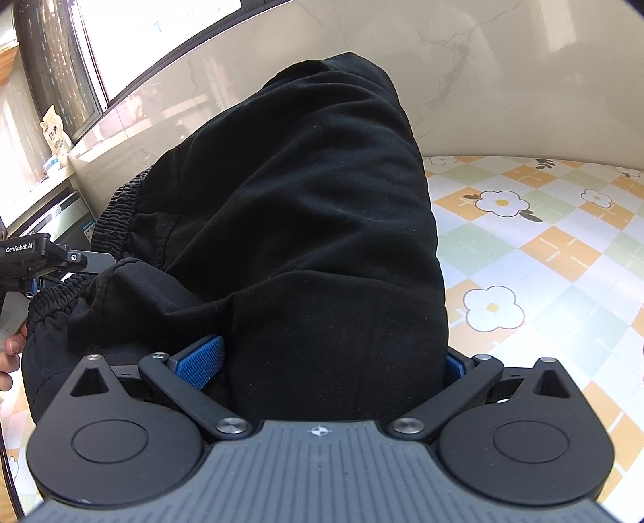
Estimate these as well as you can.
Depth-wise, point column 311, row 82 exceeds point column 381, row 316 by 1.9 inches.
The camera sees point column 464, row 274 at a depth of 7.2 inches.
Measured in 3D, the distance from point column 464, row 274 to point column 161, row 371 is 7.1 inches.
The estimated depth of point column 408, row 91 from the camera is 12.7 inches.
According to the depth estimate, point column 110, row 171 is 26.3 inches from the camera.
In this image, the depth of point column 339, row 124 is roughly 5.1 inches.
